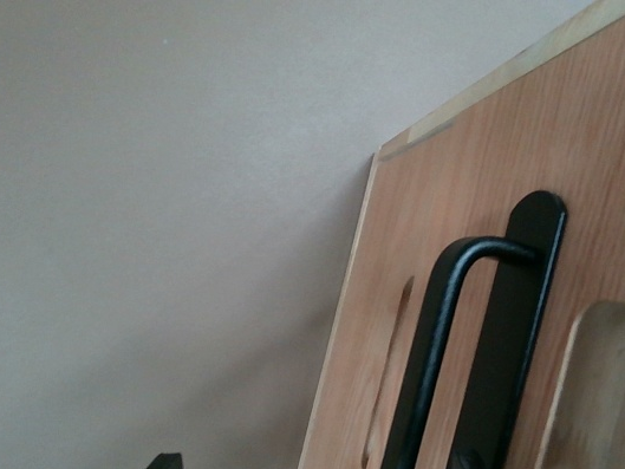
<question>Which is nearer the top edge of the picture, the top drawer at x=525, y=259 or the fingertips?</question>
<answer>the top drawer at x=525, y=259</answer>
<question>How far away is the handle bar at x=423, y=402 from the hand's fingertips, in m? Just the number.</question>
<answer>0.041</answer>
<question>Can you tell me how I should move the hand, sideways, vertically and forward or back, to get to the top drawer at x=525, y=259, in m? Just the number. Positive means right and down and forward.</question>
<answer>[0.073, -0.063, 0.006]</answer>
